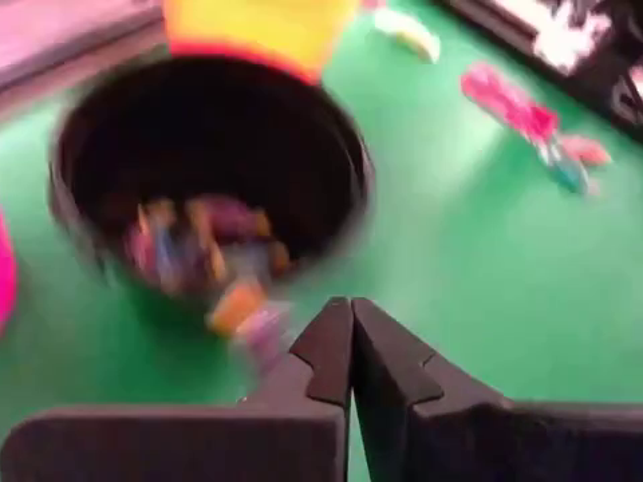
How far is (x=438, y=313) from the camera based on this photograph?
1.079 feet

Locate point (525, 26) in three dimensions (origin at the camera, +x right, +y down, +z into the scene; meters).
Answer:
(0.269, -0.283, 0.573)

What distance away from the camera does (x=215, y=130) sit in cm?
27.3

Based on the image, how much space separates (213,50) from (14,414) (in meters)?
0.224

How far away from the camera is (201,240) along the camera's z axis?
0.287 meters

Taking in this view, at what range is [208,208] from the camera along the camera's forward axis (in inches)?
12.06

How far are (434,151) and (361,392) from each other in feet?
1.210

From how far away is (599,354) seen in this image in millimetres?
351

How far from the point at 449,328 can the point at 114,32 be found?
14.79 inches

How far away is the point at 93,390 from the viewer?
241 mm

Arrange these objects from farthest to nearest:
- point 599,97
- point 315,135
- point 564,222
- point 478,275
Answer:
1. point 599,97
2. point 564,222
3. point 478,275
4. point 315,135

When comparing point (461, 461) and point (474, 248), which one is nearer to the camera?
point (461, 461)

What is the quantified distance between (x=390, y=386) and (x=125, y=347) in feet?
0.764

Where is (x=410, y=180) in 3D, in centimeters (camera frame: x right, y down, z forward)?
(8.0, -5.5, 39.4)

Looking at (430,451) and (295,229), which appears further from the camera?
(295,229)

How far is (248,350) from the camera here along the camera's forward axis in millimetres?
277

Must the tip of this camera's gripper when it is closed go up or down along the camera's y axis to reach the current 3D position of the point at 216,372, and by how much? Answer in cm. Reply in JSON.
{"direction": "down", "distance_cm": 6.1}

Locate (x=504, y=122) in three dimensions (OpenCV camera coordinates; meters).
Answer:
(0.201, -0.130, 0.480)

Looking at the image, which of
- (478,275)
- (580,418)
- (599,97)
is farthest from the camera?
(599,97)

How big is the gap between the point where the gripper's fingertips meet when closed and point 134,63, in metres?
0.188

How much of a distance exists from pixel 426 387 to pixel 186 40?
0.280m

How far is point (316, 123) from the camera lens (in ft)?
0.800

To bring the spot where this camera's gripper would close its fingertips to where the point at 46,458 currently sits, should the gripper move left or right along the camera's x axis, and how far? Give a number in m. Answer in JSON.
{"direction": "left", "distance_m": 0.030}

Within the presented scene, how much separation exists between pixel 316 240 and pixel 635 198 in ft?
1.333

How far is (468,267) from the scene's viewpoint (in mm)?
360

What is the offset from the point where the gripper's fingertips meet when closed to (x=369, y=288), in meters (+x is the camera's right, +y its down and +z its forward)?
(0.027, 0.015, 0.214)

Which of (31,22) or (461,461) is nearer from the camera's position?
(461,461)
